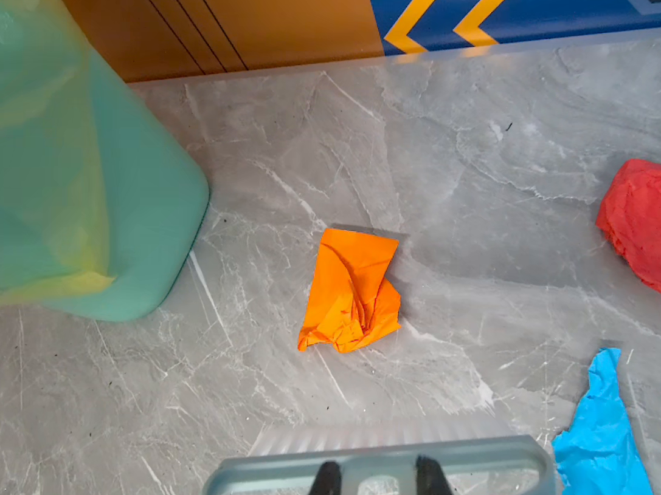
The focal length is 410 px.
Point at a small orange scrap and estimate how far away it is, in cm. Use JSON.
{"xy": [354, 301], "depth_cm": 34.4}
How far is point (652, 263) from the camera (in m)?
0.307
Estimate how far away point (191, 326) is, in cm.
40.3
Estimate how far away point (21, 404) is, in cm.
42.0
